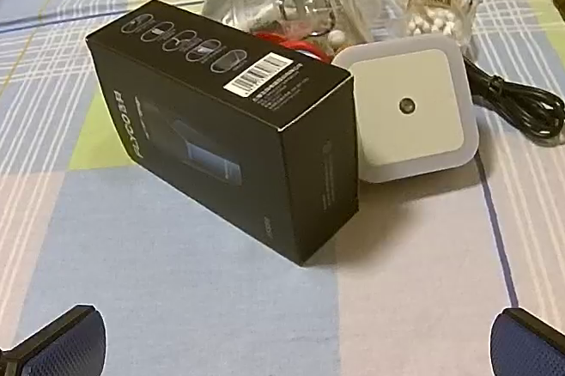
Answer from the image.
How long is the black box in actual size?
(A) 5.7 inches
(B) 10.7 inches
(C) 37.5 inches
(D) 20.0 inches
A
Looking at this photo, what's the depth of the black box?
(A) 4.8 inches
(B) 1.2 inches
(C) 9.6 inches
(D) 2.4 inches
C
